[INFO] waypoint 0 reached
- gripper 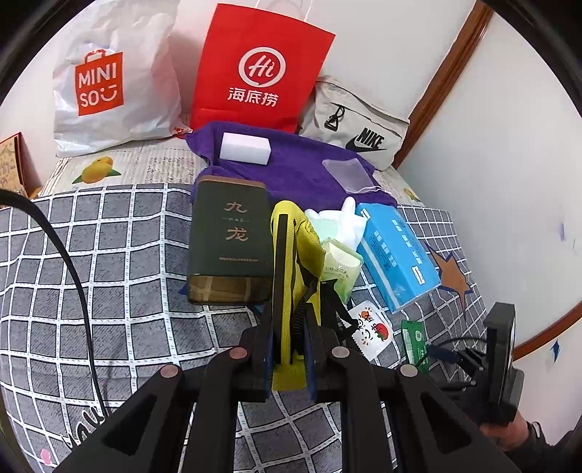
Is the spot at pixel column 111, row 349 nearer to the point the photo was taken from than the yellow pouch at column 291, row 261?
No.
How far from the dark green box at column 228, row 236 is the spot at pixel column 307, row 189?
Roughly 212 millimetres.
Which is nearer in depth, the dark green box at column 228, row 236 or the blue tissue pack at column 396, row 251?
The dark green box is closer to the camera.
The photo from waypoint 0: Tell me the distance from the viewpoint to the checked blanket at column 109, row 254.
That's 183 millimetres.
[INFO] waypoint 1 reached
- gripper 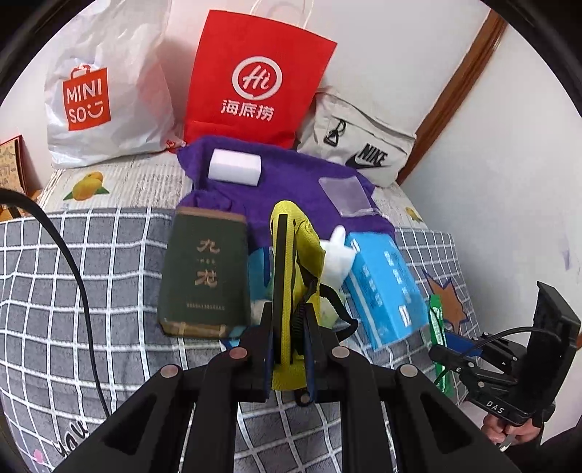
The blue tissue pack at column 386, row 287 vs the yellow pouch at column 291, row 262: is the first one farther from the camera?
Yes.
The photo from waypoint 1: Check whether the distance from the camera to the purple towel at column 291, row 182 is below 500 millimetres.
Yes.
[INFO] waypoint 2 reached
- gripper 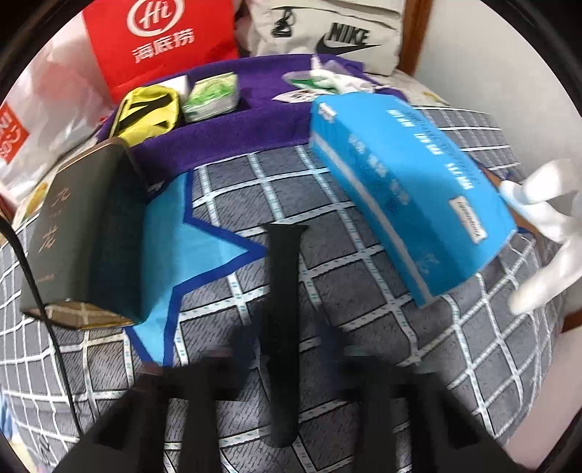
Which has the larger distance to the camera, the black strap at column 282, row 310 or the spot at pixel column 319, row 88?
The spot at pixel column 319, row 88 is the more distant one.
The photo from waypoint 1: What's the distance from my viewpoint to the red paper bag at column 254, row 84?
That's 302 millimetres.
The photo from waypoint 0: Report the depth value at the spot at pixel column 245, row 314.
I'd estimate 213 millimetres.
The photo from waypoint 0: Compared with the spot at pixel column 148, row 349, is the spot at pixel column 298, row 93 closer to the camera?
No.
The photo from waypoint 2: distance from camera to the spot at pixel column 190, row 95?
It's 185 millimetres away.
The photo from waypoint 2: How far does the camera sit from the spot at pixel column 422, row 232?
97 millimetres, roughly.
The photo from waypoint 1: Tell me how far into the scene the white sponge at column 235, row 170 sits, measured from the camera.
Somewhere near 323 millimetres.
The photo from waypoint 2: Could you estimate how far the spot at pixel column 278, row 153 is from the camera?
It's about 179 millimetres away.
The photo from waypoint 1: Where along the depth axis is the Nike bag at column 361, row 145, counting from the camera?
441 millimetres from the camera.
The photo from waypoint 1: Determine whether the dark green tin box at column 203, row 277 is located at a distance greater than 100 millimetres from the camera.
Yes.
